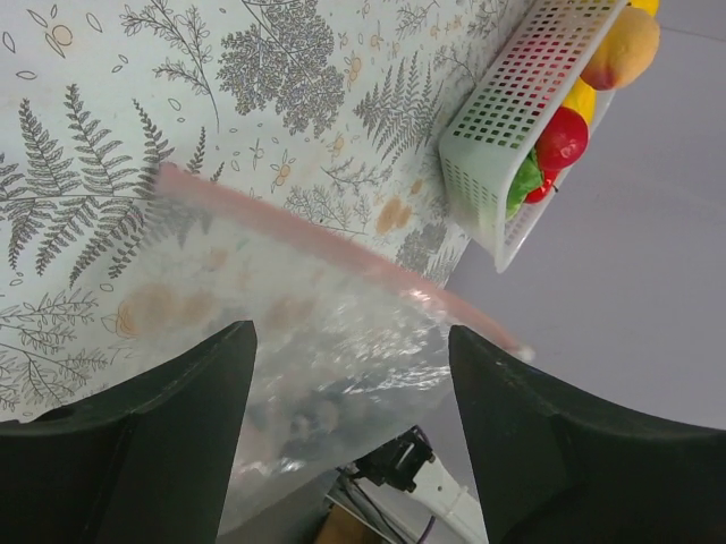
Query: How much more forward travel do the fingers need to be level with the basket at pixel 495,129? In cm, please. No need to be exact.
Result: 33
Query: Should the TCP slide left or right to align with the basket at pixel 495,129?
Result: right
